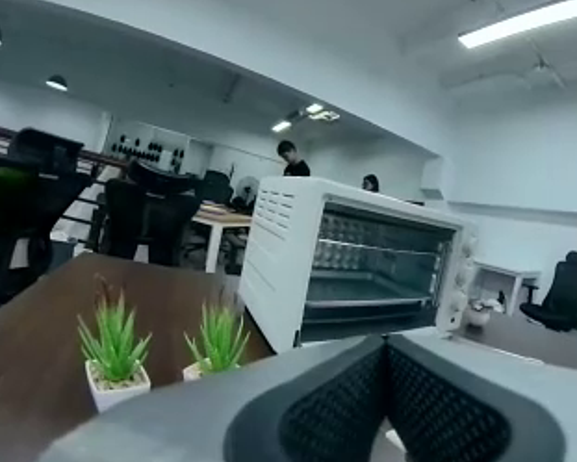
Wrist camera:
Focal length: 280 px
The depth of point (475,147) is 298 cm.
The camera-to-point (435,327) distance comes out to 51 cm.
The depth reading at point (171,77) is 432 cm.
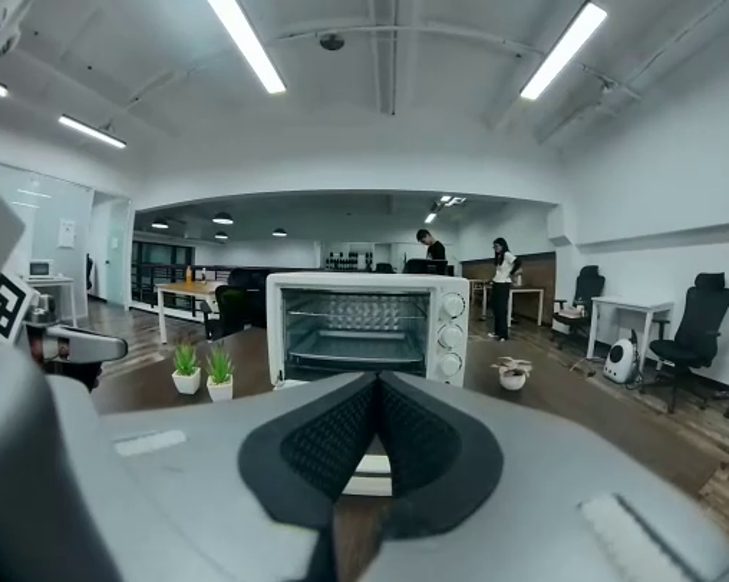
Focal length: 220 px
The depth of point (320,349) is 55 cm.
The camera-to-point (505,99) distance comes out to 176 cm.
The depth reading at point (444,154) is 251 cm.
